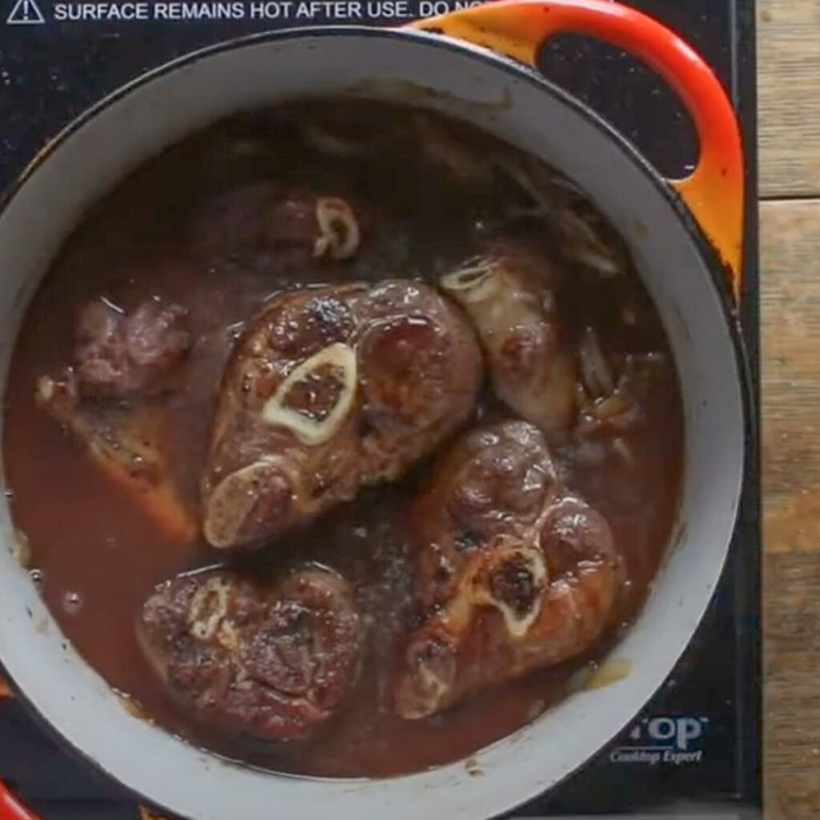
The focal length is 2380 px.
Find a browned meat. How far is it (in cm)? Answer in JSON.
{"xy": [503, 572], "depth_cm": 88.2}
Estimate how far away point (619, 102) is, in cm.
93.3
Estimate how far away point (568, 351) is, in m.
0.903
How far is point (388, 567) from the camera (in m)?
0.905
